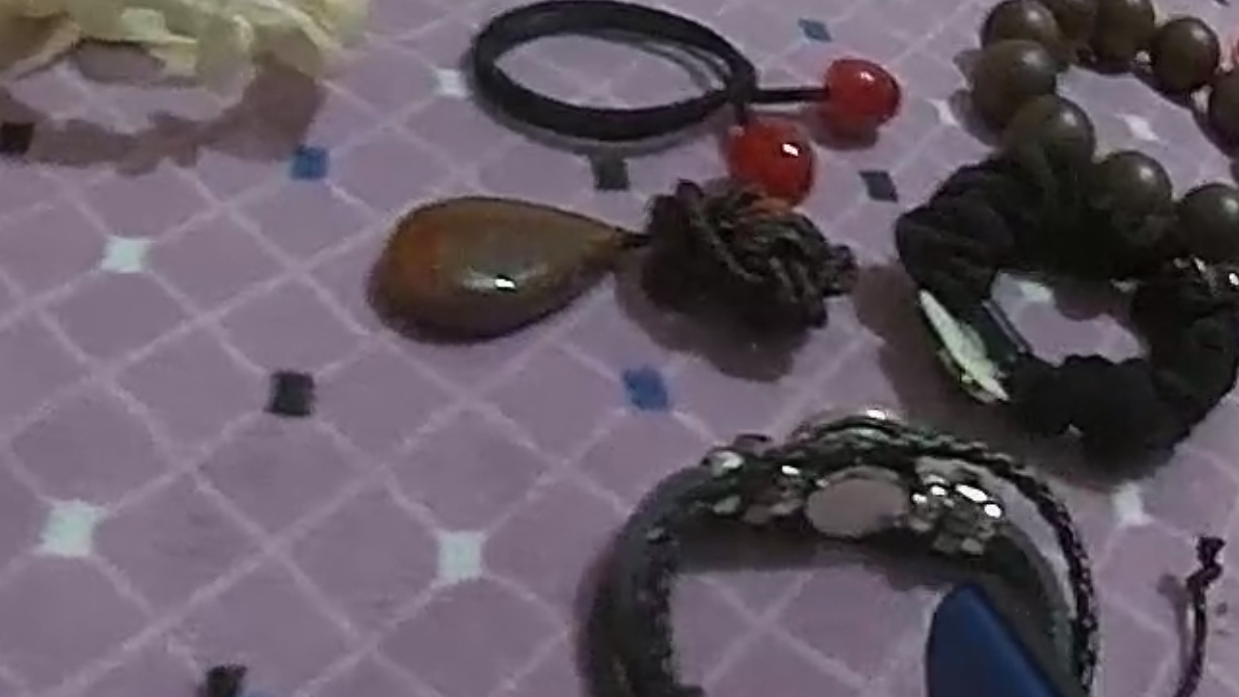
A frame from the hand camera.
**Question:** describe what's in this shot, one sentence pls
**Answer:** Several pieces of jewellery and hair accessories, including a teardrop pendant, a beaded loop, a black scrunchie and a bracelet, are spread on a pinkish-purple surface with a diamond grid pattern.

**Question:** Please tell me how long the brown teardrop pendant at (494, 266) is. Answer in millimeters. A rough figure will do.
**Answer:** 39

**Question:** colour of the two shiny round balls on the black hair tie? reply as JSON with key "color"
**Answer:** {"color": "red"}

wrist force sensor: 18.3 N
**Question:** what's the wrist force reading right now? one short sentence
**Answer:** The wrist force sensor reads 18.3 N.

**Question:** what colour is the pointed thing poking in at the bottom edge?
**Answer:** dark blue

